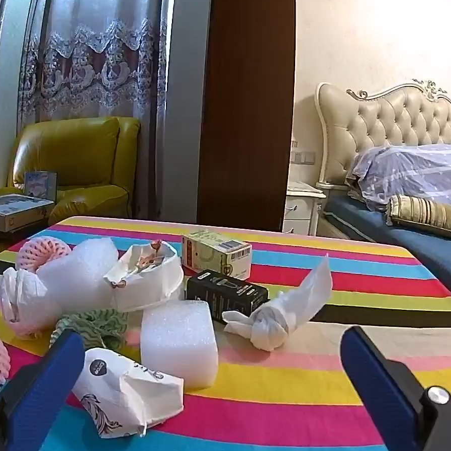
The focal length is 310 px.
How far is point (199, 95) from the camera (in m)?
1.585
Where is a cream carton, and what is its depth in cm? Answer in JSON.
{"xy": [216, 256], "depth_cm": 41.5}
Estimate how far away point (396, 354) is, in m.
0.277
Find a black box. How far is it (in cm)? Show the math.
Position in the image: (227, 293)
Edges: (217, 321), (232, 276)
Span in pixels = sqrt((232 - 217)**2 + (321 - 276)**2) = 47 px
Actual span ~ 5.3 cm
Depth = focal length * actual span / span in pixels = 310 * 5.3 / 47 = 35.0 cm
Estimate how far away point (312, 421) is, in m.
0.209
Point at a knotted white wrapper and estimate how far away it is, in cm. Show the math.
Position in the image: (274, 321)
Edges: (239, 336), (332, 285)
Span in pixels = sqrt((332 - 239)**2 + (336 - 285)**2) = 106 px
Actual span ~ 10.4 cm
Depth = focal length * actual span / span in pixels = 310 * 10.4 / 106 = 30.4 cm
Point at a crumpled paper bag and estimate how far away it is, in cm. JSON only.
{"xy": [128, 391], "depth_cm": 18.7}
